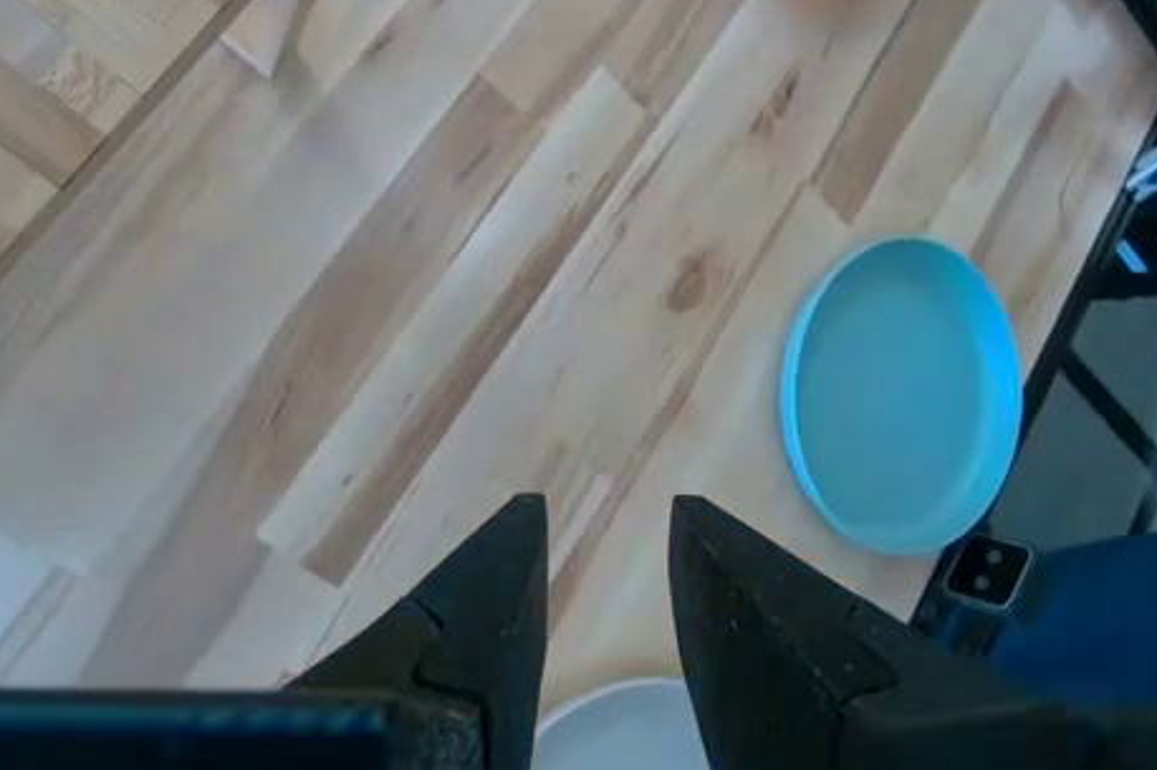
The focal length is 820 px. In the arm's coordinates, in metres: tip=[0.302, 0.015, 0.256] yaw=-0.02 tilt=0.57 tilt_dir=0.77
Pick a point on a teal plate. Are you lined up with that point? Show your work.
Teal plate: at (903, 372)
Spot straight below the gripper: (316, 457)
Error right in the image ≈ 0.351 m
Error up in the image ≈ 0.046 m
Image right, in the arm's axes = (cos(yaw), sin(yaw)) = (cos(-0.02), sin(-0.02)) = (1.000, -0.020)
Image up, in the arm's axes = (-sin(yaw), cos(yaw)) = (0.020, 1.000)
Move = error right × image right + error up × image up = 0.351 × (1.000, -0.020) + 0.046 × (0.020, 1.000) = (0.352, 0.039) m
New position = tip + move = (0.302, 0.015) + (0.352, 0.039) = (0.654, 0.054) m
Distance to move = √(0.352² + 0.039²) = 0.354 m
Lined up (within 0.02 m)? 0.354 ≥ 0.02, so no
